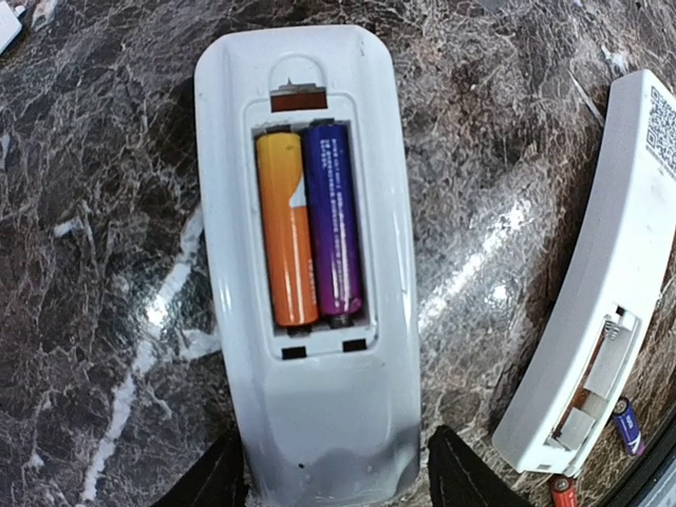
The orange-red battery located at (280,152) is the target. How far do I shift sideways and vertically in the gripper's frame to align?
It's 1.3 centimeters left and 7.6 centimeters up.
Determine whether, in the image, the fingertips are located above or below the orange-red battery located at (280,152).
The fingertips appear below the orange-red battery located at (280,152) in the image.
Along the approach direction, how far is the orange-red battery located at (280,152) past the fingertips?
Approx. 1.5 centimeters.
